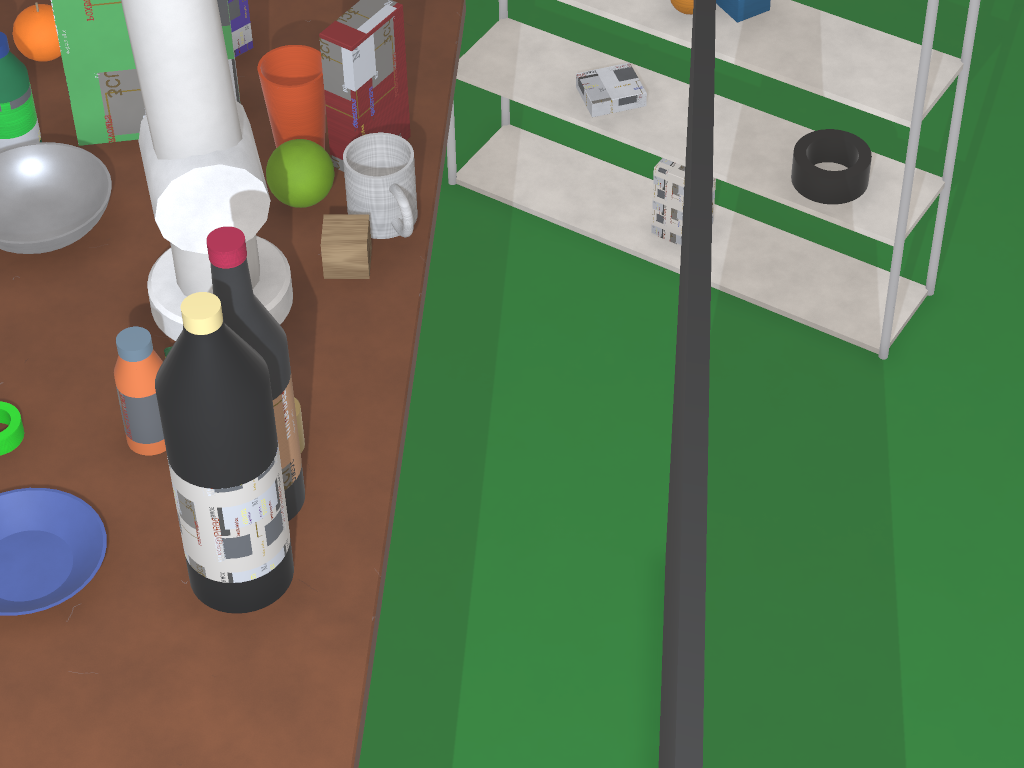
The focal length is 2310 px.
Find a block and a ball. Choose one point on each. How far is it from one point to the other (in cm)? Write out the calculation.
Block: at (346, 246), depth ~ 217.0 cm
Ball: at (300, 173), depth ~ 222.5 cm
Offset across the image ~ 8.8 cm
Depth offset = 222.5 - 217.0 = 5.5 cm
Distance = sqrt(offset across the image**2 + depth offset**2) = sqrt(8.8**2 + 5.5**2) = 10.4 cm
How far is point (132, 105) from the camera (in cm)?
231.7
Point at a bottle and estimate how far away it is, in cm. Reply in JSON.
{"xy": [139, 391], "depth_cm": 198.6}
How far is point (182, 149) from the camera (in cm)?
199.5
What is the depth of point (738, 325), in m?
3.51
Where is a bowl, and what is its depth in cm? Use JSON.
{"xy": [49, 196], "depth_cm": 228.3}
